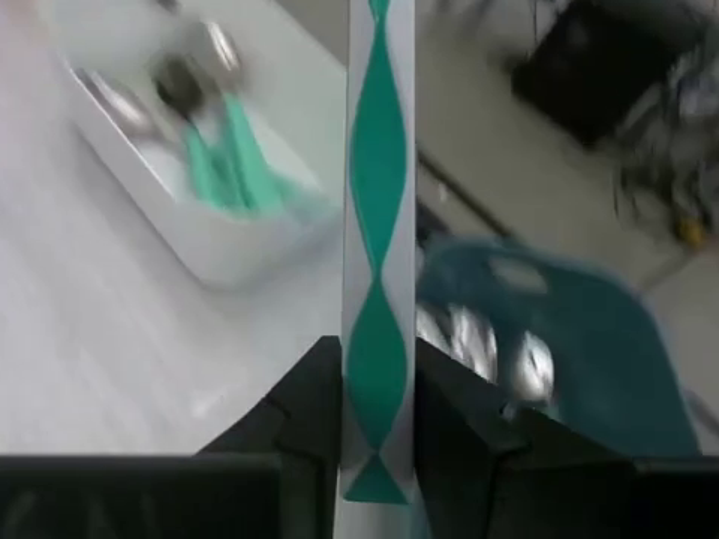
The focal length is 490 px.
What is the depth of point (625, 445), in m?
0.25
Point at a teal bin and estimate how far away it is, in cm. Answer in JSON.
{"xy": [544, 297], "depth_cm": 29.0}
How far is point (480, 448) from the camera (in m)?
0.06
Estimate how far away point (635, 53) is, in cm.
181.0
